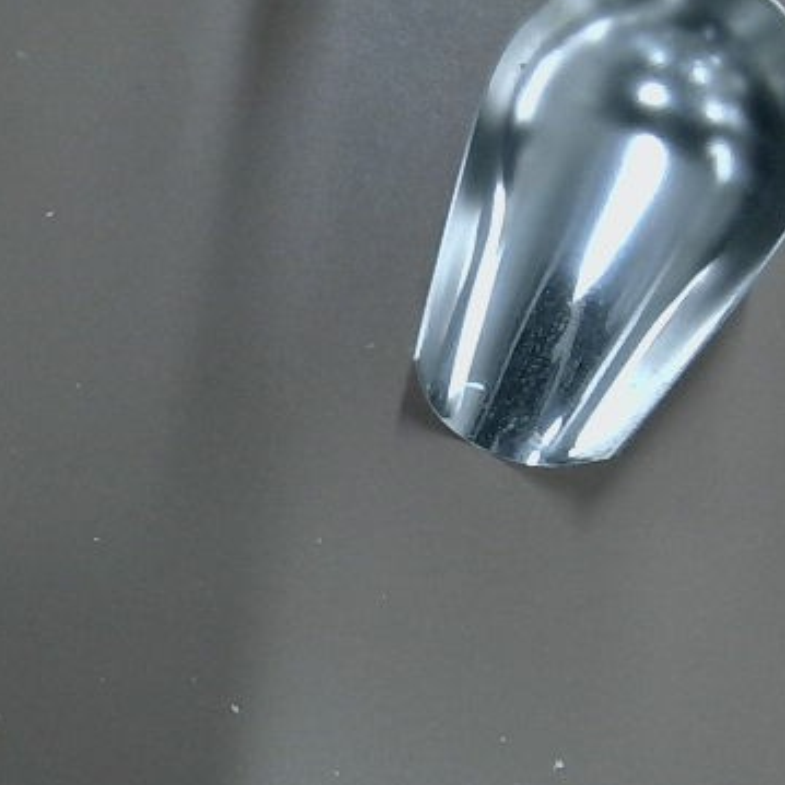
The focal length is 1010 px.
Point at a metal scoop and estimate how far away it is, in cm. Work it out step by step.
Position in the image: (615, 224)
Edge pixels: (465, 158), (772, 254)
Apparent span = √((772 − 465)² + (254 − 158)²) = 322 px
True span ≈ 9.3 cm
Distance from the camera = focal length × true span ÷ apparent span = 1010 × 9.3 ÷ 322 = 29.2 cm
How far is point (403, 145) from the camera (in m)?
0.325
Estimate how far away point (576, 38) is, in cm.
29.2
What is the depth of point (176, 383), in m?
0.320
